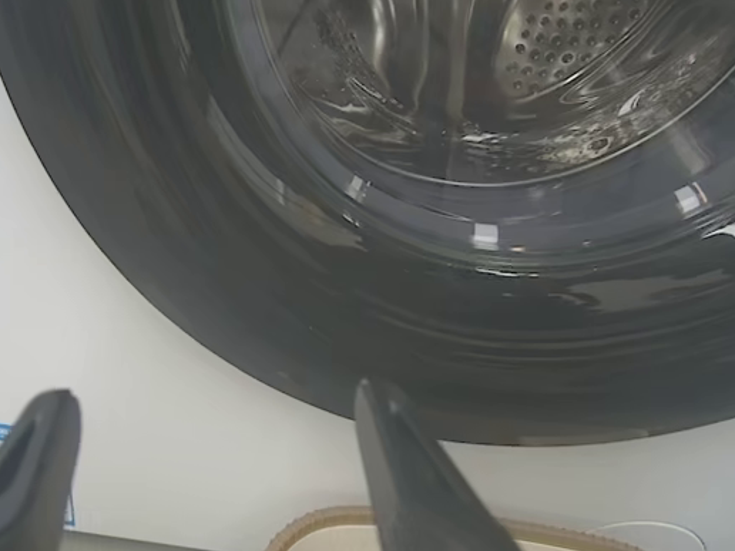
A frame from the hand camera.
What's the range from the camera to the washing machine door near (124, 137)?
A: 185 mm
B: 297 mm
B
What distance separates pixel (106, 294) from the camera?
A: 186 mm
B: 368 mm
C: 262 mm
B
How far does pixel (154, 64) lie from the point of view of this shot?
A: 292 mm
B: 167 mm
A
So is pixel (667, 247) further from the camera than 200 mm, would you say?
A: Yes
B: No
A
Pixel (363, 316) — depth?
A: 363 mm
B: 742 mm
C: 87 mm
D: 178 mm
A
